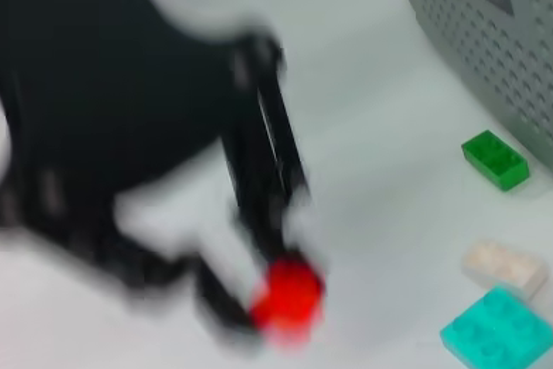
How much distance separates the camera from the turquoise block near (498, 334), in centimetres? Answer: The depth is 32 cm.
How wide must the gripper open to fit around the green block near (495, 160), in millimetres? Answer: Something like 18 mm.
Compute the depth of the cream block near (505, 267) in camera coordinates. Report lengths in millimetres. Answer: Depth: 349 mm.
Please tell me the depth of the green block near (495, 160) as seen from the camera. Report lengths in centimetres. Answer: Close to 39 cm.
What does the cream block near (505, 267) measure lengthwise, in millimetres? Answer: My estimate is 36 mm.
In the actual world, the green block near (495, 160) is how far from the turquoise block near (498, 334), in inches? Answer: Somewhere around 4 in.
